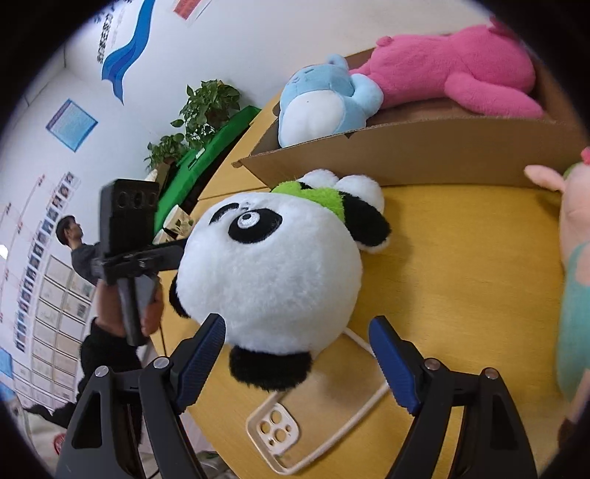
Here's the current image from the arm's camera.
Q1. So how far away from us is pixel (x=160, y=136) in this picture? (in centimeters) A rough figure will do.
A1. approx. 182 centimeters

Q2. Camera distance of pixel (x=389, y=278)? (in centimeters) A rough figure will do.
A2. approx. 20 centimeters

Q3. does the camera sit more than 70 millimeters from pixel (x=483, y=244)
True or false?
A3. true

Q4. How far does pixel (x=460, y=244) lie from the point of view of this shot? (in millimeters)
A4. approx. 166 millimeters

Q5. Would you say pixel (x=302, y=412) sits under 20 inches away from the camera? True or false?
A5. true

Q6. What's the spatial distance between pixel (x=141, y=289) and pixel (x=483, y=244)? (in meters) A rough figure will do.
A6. approx. 0.32 meters

